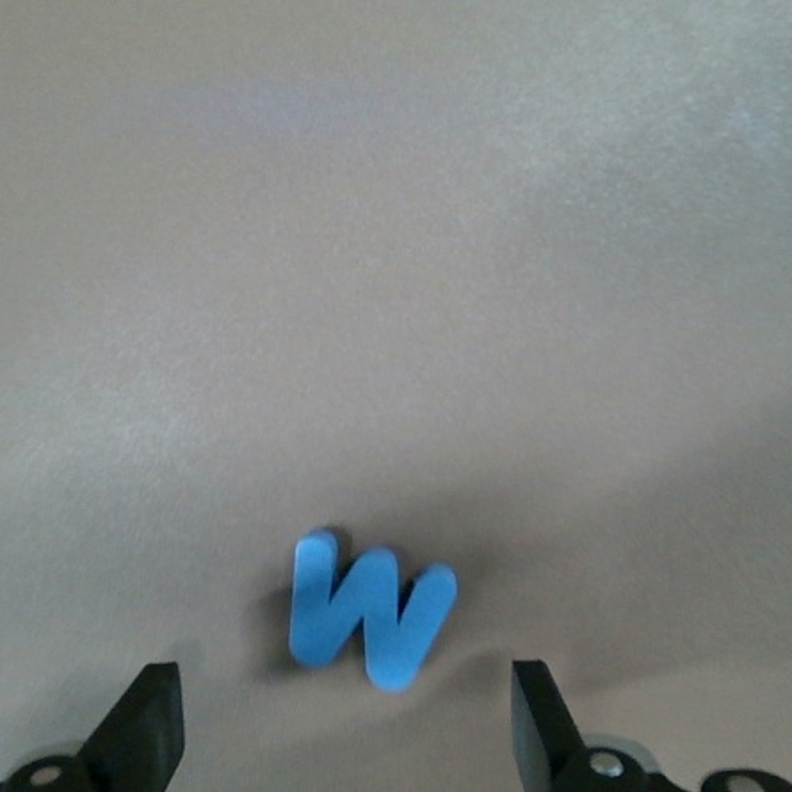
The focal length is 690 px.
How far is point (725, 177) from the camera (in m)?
0.147
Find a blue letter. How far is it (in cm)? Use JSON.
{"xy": [330, 613], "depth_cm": 16.2}
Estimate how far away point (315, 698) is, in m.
0.174
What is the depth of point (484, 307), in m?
0.156
